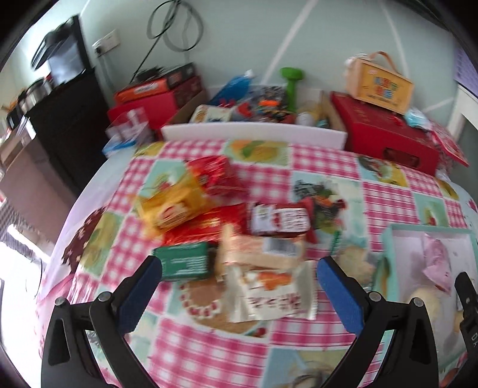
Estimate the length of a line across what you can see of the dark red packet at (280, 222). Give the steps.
Real size ≈ 7.9 cm
Edge pixels: (248, 225), (312, 221)
Size in the image = sqrt((312 - 248)^2 + (225 - 221)^2) = 64 px
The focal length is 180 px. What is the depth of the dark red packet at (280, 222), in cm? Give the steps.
Depth = focal length * real size / size in the image = 180 * 7.9 / 64 = 22.2 cm
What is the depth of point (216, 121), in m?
0.449
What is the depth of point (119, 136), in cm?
43.1
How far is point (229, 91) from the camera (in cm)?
49.9
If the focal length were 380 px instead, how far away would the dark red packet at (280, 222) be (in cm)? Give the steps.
Depth = focal length * real size / size in the image = 380 * 7.9 / 64 = 46.9 cm
